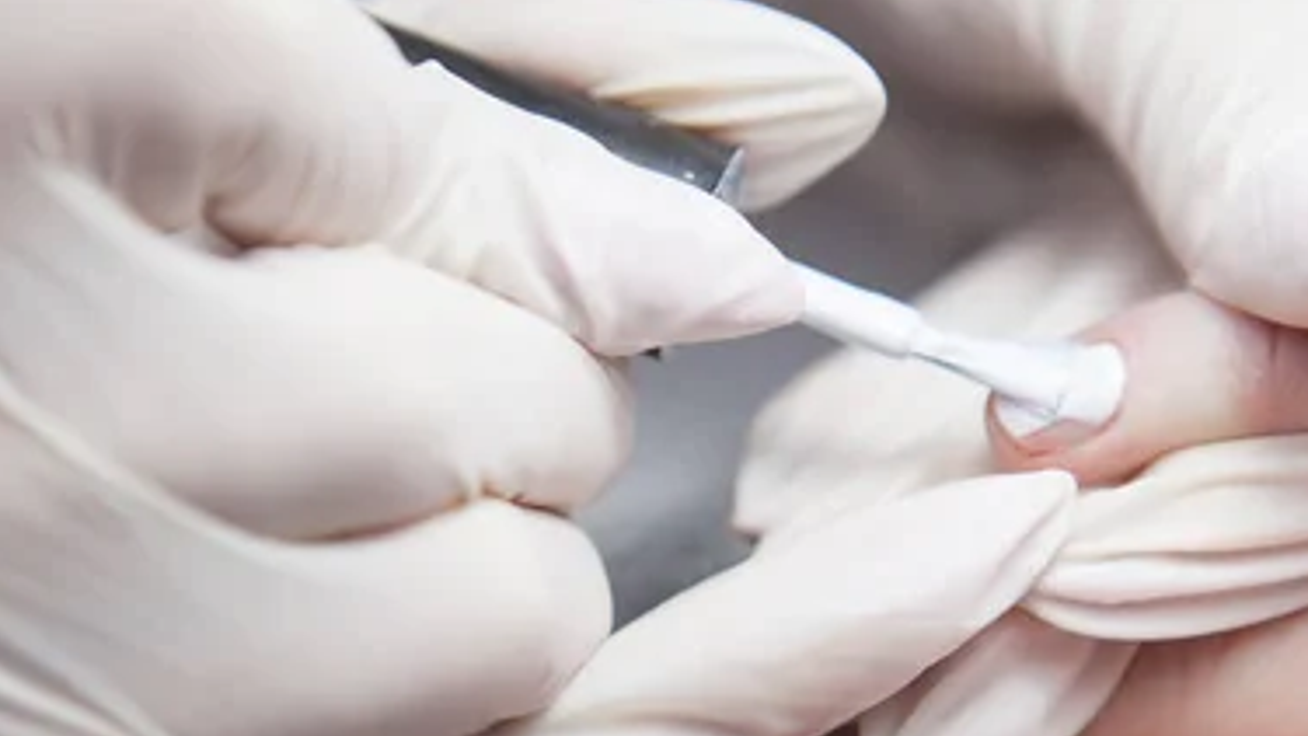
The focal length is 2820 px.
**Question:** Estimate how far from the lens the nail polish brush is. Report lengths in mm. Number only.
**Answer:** 216

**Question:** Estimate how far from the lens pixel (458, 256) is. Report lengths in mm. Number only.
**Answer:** 210

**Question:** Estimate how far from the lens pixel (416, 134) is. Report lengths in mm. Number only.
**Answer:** 205

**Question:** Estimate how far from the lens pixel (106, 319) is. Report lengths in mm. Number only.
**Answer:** 194

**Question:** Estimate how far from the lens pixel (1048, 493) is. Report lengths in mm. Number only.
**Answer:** 215

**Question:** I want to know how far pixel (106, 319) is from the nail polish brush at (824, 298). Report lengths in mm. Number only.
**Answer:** 56

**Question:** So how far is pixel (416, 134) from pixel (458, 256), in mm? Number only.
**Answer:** 10

